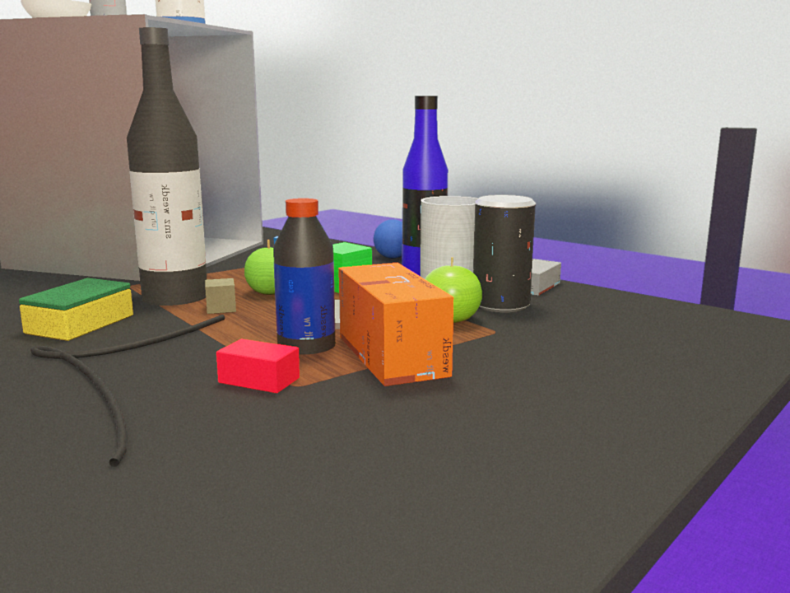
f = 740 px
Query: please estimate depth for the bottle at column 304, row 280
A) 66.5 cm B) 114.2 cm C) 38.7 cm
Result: A
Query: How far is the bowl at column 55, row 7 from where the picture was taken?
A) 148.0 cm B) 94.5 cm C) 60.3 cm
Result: B
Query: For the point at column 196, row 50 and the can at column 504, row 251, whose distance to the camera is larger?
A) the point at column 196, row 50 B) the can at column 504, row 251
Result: A
